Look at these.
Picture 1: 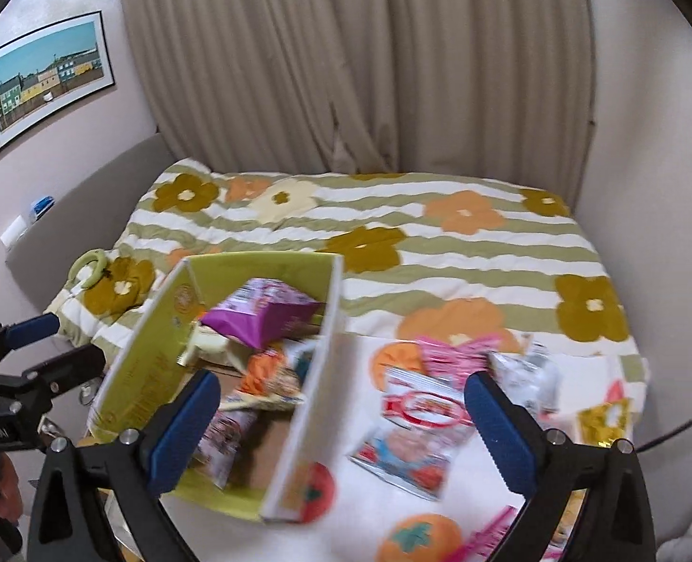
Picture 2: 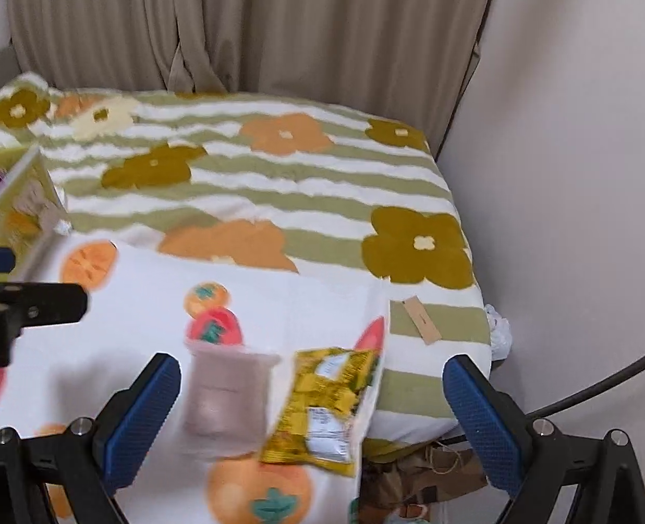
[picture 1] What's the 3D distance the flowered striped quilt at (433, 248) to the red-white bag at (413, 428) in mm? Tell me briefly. About 656 millimetres apart.
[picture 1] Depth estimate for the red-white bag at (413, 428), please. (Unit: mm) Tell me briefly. It's 256 millimetres away.
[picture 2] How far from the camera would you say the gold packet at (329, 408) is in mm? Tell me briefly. About 222 millimetres from the camera.
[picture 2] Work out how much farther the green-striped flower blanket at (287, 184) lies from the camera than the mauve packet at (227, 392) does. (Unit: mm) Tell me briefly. by 554 millimetres
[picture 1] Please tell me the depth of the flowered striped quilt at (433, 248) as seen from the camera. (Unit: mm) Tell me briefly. Estimated at 835 millimetres.
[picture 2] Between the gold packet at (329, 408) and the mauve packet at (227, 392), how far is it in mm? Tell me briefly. 83 millimetres
